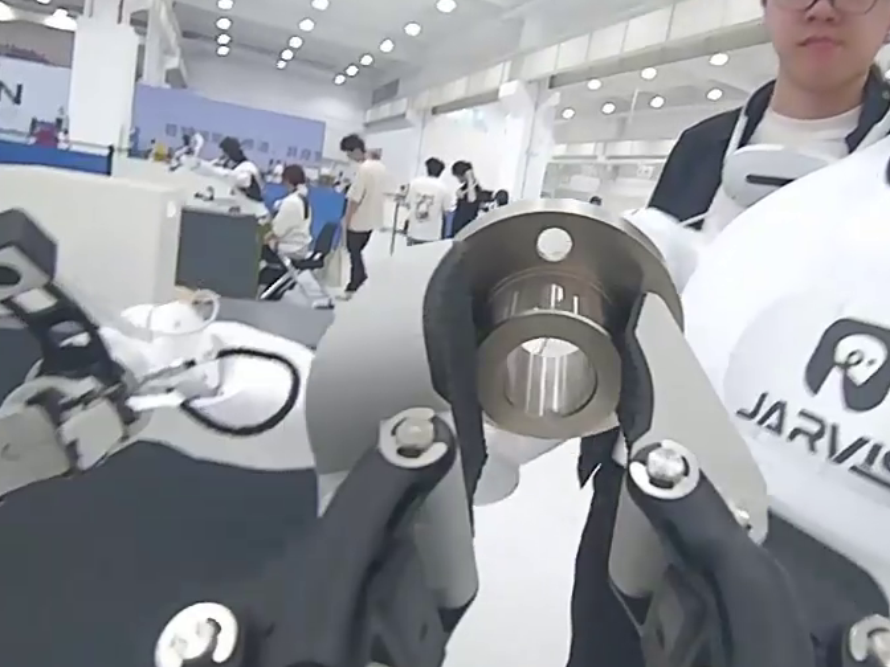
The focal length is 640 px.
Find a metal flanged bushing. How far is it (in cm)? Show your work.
Pixel: (556, 277)
Edges: (554, 201), (593, 432)
Apparent size = √((593 - 554)² + (432 - 201)²) = 234 px
Actual size ≈ 5.0 cm
Distance from the camera = focal length · actual size / apparent size = 640 · 5.0 / 234 = 13.7 cm
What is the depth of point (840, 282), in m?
0.24
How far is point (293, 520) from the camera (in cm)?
120.4
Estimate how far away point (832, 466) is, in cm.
21.1
